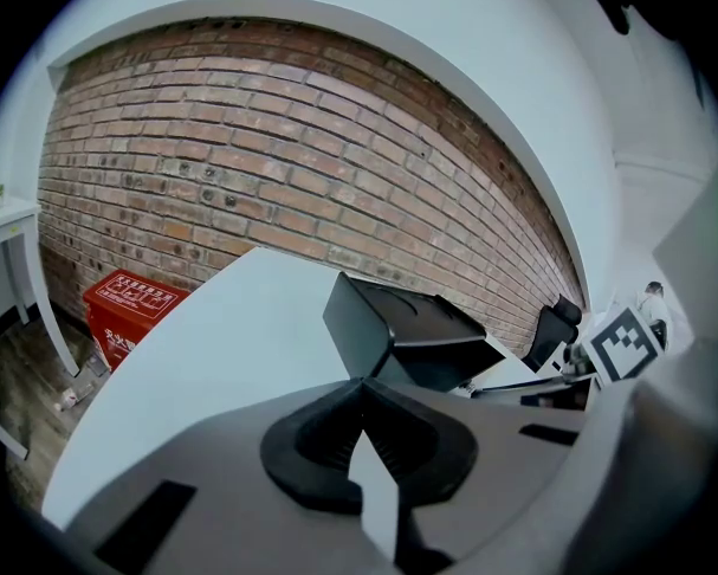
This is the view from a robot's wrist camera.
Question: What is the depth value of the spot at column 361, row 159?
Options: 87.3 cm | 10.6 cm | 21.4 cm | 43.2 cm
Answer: 43.2 cm

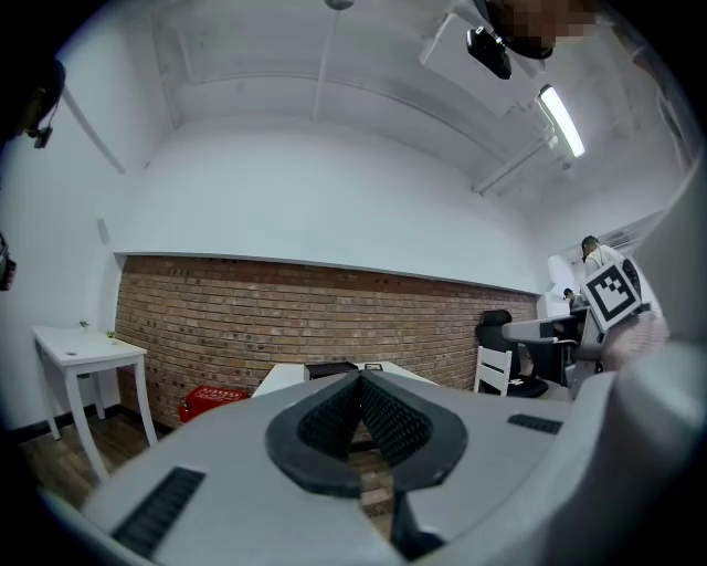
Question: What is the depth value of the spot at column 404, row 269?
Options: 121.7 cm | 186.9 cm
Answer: 121.7 cm

